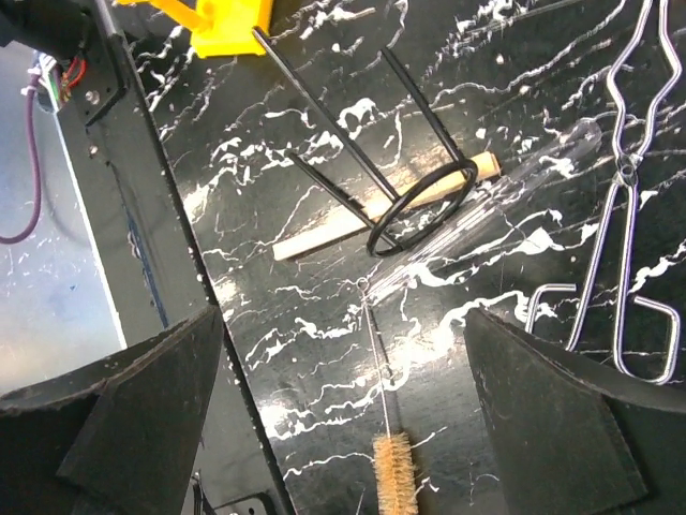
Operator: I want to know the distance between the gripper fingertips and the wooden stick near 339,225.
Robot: 17 centimetres.
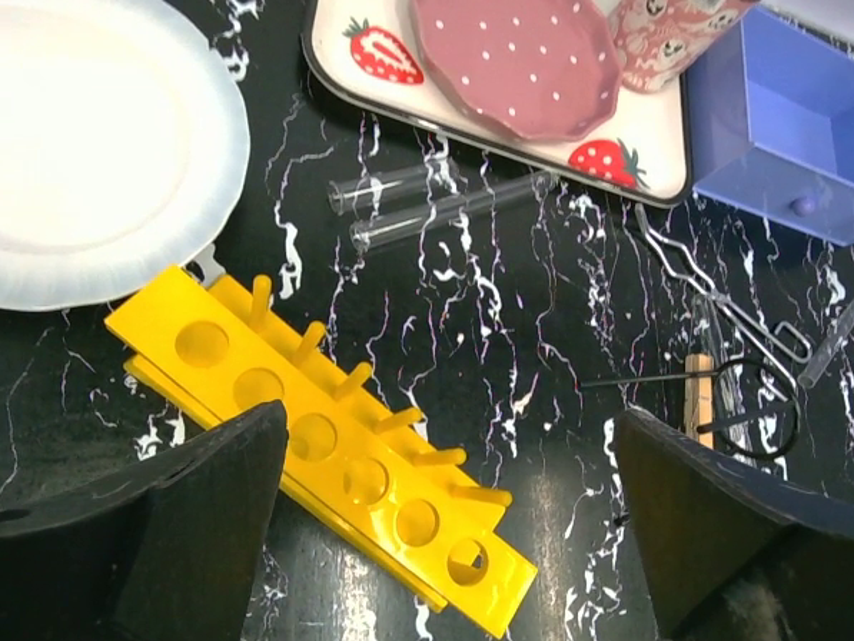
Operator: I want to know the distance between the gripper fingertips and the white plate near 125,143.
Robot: 30 centimetres.
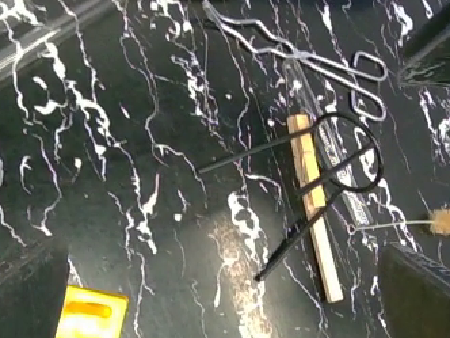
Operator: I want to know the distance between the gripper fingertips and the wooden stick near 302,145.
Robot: 36 centimetres.
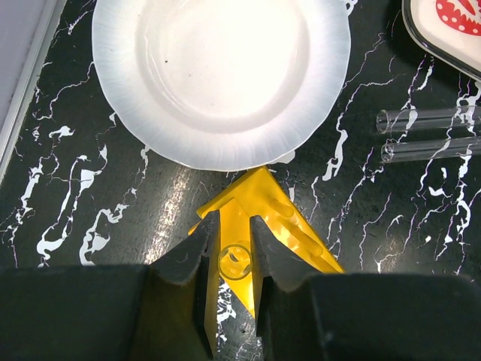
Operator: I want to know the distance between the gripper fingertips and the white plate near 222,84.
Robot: 16 centimetres.
